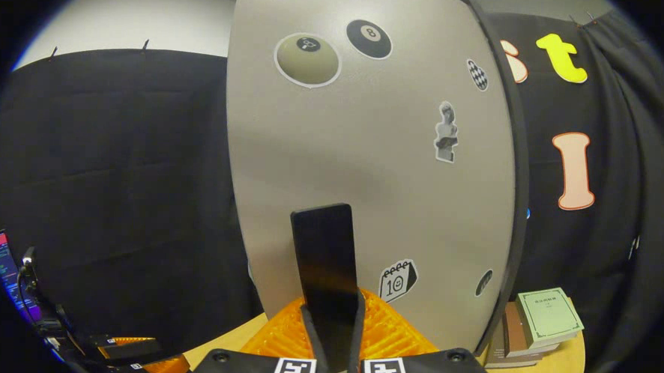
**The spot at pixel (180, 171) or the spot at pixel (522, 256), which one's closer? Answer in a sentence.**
Of the two, the spot at pixel (522, 256) and the spot at pixel (180, 171), the one nearest the camera is the spot at pixel (522, 256).

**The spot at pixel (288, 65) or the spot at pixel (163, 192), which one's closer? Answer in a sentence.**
Of the two, the spot at pixel (163, 192) and the spot at pixel (288, 65), the one nearest the camera is the spot at pixel (288, 65).

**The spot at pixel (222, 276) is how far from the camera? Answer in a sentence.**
The picture puts the spot at pixel (222, 276) at a depth of 96.1 cm.

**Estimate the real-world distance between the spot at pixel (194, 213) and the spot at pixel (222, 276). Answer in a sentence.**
Going straight from the spot at pixel (194, 213) to the spot at pixel (222, 276) covers 35.7 cm.

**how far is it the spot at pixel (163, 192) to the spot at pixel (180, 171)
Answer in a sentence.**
The straight-line distance between the spot at pixel (163, 192) and the spot at pixel (180, 171) is 12.2 cm.

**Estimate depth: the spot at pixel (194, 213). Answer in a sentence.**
The spot at pixel (194, 213) is at a depth of 89.8 cm.

